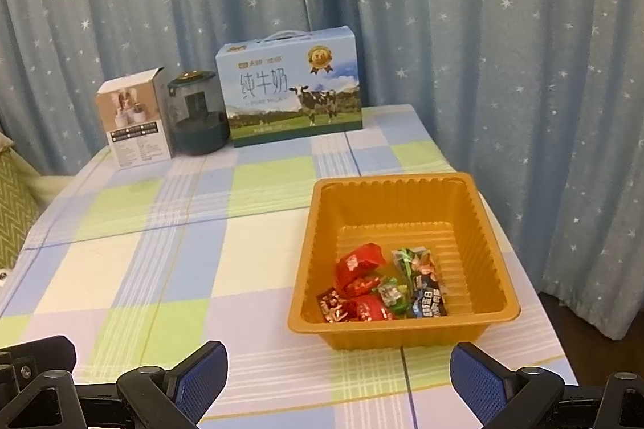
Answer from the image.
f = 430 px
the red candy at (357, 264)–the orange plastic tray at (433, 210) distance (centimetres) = 16.3
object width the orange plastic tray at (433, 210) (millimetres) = 219
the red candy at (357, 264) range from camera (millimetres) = 500
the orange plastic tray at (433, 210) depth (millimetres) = 594
